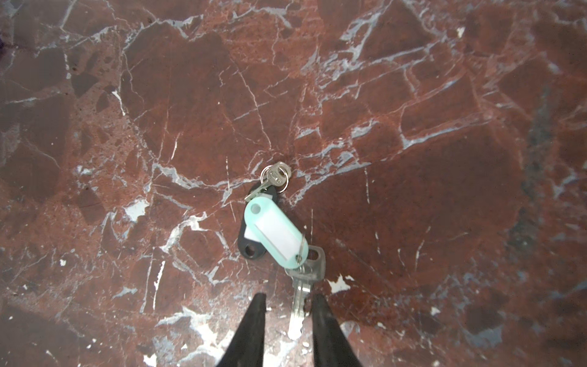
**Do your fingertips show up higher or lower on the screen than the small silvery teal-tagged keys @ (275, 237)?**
lower

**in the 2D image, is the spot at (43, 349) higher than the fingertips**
no

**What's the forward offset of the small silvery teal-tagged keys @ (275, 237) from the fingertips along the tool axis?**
3.9 centimeters

